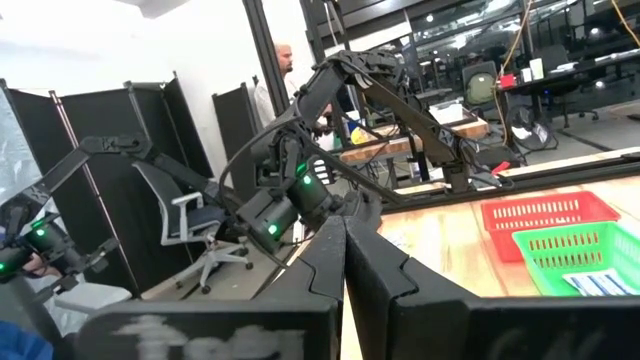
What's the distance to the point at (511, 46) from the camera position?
3.92 m

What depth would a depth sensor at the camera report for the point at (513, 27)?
3.88 m

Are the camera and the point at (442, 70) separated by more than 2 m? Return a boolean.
True

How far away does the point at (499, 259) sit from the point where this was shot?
0.48 m

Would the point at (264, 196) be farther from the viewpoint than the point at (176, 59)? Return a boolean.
False

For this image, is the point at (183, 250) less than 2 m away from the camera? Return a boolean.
False

